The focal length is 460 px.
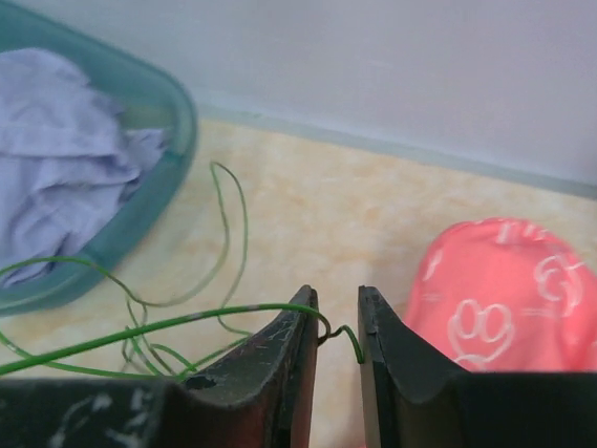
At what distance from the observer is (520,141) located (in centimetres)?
49.0

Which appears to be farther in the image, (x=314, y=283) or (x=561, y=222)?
(x=561, y=222)

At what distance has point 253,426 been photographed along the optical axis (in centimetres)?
6.2

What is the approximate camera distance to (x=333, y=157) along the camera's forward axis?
1.631 feet

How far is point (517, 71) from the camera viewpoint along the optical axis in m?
0.417

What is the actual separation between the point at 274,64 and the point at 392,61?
4.85 inches

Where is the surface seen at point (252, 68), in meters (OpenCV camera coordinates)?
(-0.047, -0.164, 0.491)

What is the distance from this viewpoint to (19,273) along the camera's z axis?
375mm

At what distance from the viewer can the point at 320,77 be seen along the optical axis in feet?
1.572

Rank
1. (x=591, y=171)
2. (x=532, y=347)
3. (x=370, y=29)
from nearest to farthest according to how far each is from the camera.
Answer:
1. (x=532, y=347)
2. (x=370, y=29)
3. (x=591, y=171)

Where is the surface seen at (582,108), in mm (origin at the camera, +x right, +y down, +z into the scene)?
(291, -119, 434)

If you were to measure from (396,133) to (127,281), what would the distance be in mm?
323

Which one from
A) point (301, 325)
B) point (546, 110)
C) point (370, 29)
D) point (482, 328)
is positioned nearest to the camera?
point (301, 325)

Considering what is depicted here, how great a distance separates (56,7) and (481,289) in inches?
18.90

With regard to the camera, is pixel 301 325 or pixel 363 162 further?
pixel 363 162

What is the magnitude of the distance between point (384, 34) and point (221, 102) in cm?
20.7

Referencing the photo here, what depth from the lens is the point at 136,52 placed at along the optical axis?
1.657 feet

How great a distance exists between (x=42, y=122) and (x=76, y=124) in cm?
2.4

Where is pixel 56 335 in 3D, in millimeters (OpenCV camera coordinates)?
(-196, 91, 391)

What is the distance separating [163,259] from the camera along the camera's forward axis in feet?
1.406

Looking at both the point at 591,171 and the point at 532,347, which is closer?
the point at 532,347

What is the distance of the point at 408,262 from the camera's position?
0.439 m

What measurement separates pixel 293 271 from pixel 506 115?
0.280m
